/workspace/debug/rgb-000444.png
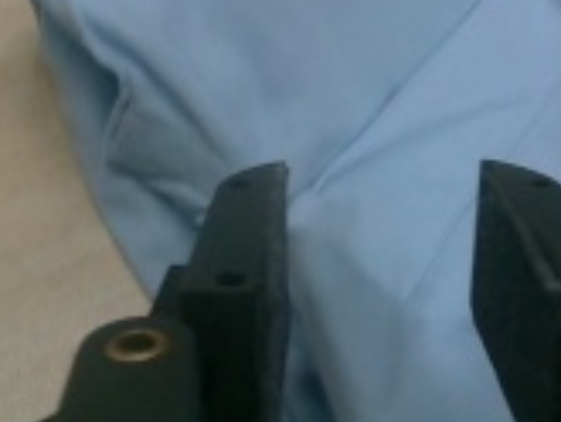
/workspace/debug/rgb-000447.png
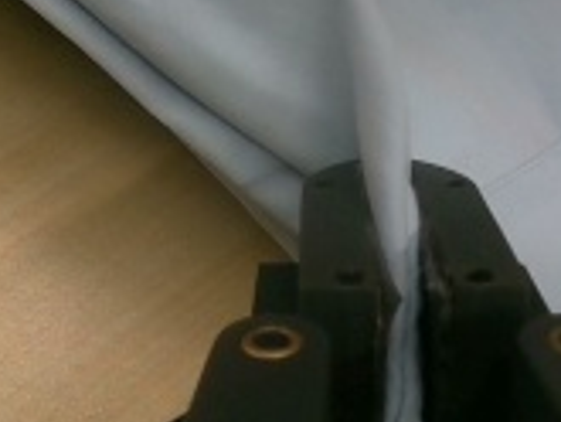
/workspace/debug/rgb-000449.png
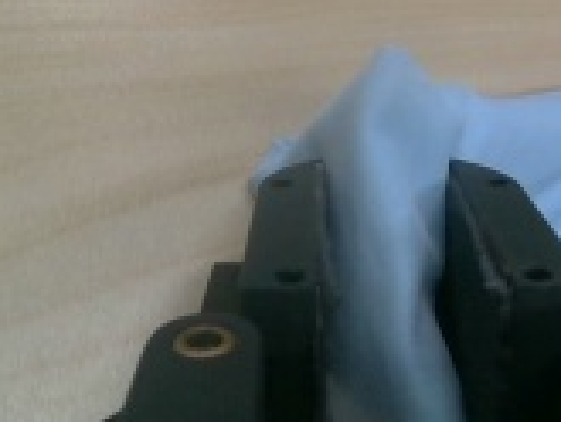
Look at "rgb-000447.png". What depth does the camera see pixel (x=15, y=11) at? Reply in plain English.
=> Along the camera's viewing axis, pixel (x=15, y=11) is 5.8 in out.
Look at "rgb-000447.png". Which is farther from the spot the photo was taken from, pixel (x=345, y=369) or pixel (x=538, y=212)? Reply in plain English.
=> Looking at pixel (x=345, y=369) and pixel (x=538, y=212), the one further back is pixel (x=538, y=212).
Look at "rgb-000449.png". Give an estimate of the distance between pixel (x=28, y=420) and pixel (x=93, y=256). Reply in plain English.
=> Taking depth into account, pixel (x=28, y=420) and pixel (x=93, y=256) are 0.9 in apart.
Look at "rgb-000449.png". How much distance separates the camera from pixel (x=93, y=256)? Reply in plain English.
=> From where the picture was taken, pixel (x=93, y=256) is about 4.3 in away.
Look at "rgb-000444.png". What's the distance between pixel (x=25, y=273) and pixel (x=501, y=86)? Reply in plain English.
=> The vector from pixel (x=25, y=273) to pixel (x=501, y=86) has a length of 4.4 in.
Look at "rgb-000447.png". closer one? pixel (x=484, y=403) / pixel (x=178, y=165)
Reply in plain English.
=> Of pixel (x=484, y=403) and pixel (x=178, y=165), nearest the camera position is pixel (x=484, y=403).
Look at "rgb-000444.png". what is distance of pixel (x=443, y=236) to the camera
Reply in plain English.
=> The distance from the camera to pixel (x=443, y=236) is 5.4 in.
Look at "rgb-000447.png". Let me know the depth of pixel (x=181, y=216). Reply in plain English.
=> Seen from the camera, pixel (x=181, y=216) lies at a depth of 5.5 in.
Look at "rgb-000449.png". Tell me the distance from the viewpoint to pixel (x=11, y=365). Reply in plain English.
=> The range from the camera to pixel (x=11, y=365) is 3.9 in.
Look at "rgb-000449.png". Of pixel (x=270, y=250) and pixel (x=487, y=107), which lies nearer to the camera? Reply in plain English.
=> Weighing pixel (x=270, y=250) against pixel (x=487, y=107) for camera distance, the nearer is pixel (x=270, y=250).
